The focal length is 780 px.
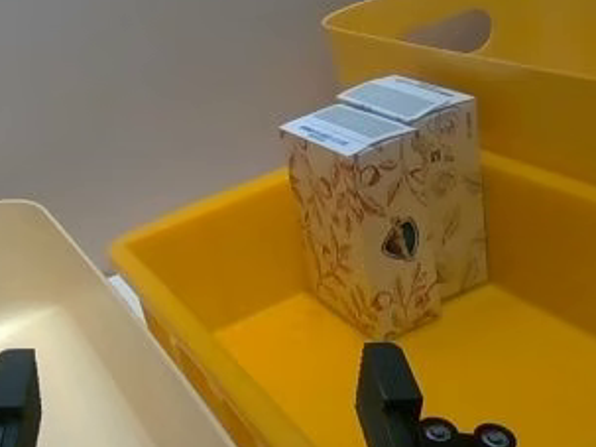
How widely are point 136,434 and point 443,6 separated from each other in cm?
35.9

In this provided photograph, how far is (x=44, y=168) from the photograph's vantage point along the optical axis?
0.457 m

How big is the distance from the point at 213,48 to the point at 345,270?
19.2cm

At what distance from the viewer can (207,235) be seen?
1.280 feet

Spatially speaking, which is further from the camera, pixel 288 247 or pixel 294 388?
pixel 288 247

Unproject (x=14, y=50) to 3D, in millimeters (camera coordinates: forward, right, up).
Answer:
(428, -163, 100)

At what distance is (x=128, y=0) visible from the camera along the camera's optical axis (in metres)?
0.454

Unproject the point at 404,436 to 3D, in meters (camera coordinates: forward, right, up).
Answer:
(0.166, 0.021, -0.044)

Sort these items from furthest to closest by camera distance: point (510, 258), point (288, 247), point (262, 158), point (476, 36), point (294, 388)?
point (476, 36), point (262, 158), point (288, 247), point (510, 258), point (294, 388)

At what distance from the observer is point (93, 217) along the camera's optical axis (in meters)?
0.484

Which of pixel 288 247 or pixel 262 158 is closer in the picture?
pixel 288 247

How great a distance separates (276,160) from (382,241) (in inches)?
7.83

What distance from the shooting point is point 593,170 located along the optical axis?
0.334m

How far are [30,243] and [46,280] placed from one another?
0.96 inches

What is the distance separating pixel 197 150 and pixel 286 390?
20.1cm

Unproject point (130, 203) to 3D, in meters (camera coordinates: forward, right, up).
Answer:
(0.494, -0.109, 0.013)

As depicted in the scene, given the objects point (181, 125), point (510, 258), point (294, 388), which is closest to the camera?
point (294, 388)

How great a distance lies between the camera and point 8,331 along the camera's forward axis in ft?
1.446

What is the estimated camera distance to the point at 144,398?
0.322m

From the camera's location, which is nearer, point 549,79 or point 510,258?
point 549,79

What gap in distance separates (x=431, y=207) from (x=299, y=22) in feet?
0.664

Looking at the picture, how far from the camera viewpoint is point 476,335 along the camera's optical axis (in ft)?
1.219

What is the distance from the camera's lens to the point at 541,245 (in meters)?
0.364
